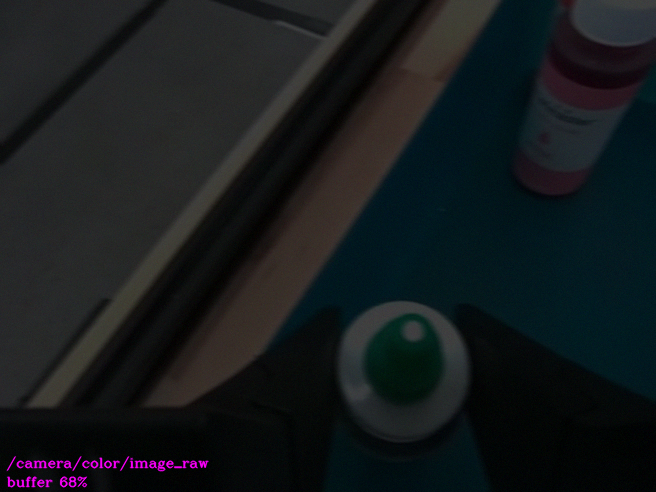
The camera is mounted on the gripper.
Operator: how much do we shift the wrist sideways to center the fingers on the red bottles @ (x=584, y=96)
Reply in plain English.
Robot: 6.7 centimetres to the right.
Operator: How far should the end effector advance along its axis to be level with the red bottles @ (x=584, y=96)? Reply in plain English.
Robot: 6.5 centimetres forward.
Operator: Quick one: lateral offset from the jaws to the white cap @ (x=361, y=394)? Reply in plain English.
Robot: Looks like 1.0 centimetres to the left.
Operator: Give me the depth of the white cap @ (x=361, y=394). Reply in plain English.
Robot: Close to 8.6 centimetres.
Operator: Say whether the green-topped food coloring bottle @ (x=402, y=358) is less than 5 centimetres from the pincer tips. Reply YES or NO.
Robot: YES
